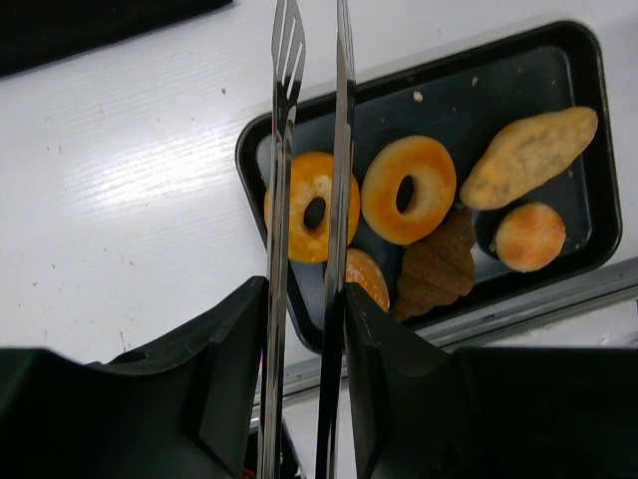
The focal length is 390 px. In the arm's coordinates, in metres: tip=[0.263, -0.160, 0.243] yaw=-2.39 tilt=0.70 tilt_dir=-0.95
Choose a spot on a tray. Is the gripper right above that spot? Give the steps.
Tray: pixel (545, 69)
Going straight down, the gripper lands at: (288, 220)
Gap right in the image ≈ 0.244 m
Gap up in the image ≈ 0.138 m
Image right, in the arm's axes = (cos(yaw), sin(yaw)) = (cos(-2.39), sin(-2.39)) = (-0.731, -0.683)
Image up, in the arm's axes = (-sin(yaw), cos(yaw)) = (0.683, -0.731)
Move = gap right × image right + gap up × image up = 0.244 × (-0.731, -0.683) + 0.138 × (0.683, -0.731) = (-0.084, -0.268) m
Target = tip + move = (0.263, -0.160) + (-0.084, -0.268) = (0.179, -0.428) m
Distance to move = √((-0.084)² + (-0.268)²) = 0.281 m
Lined up (within 0.02 m)? 0.281 ≥ 0.02, so no
